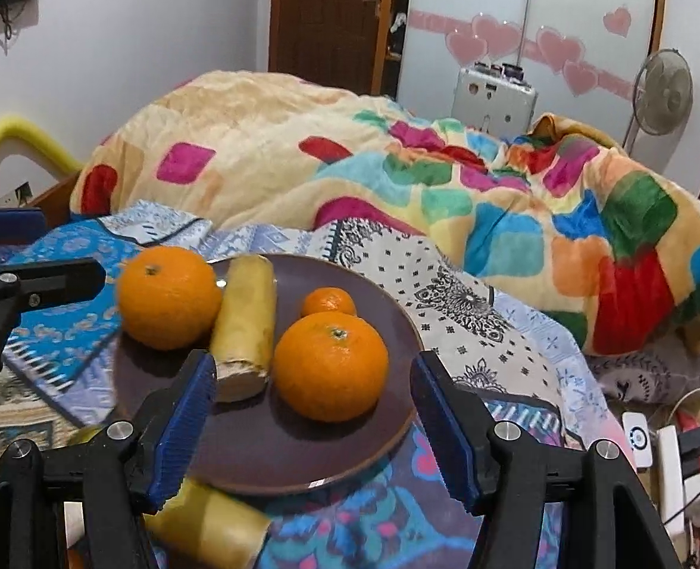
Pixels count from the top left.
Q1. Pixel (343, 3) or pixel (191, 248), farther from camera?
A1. pixel (343, 3)

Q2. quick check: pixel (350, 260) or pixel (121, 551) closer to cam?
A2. pixel (121, 551)

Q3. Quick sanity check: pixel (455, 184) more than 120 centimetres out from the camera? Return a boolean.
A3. false

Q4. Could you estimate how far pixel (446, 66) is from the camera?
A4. 160.9 centimetres

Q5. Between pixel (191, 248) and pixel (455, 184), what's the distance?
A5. 40.5 centimetres

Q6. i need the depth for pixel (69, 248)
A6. 28.4 centimetres

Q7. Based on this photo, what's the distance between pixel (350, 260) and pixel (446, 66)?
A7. 172.5 centimetres

